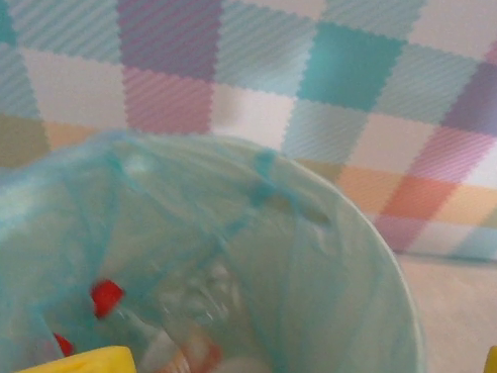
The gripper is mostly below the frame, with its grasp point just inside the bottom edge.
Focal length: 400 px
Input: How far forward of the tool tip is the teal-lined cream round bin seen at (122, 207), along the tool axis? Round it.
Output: around 20 centimetres
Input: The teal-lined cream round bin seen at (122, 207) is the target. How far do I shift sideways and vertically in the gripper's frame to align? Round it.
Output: left by 14 centimetres; down by 5 centimetres
